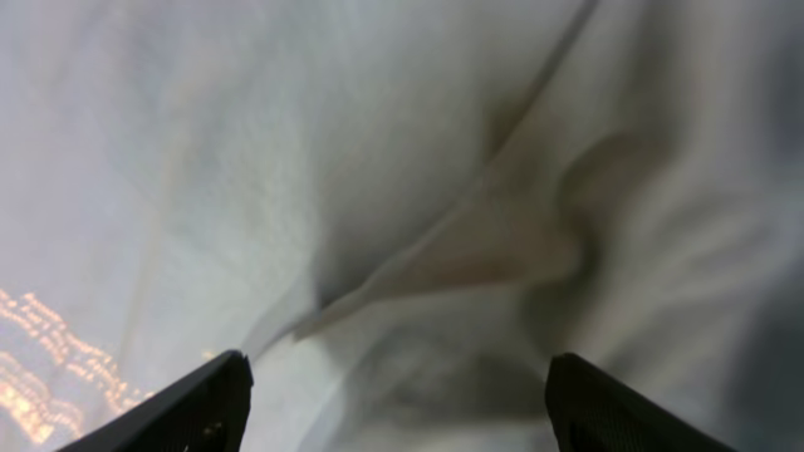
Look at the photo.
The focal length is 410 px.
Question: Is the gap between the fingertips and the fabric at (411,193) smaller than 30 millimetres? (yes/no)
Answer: No

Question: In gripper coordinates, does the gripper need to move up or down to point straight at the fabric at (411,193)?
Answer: Up

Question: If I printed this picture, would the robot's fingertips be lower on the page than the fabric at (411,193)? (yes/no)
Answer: Yes

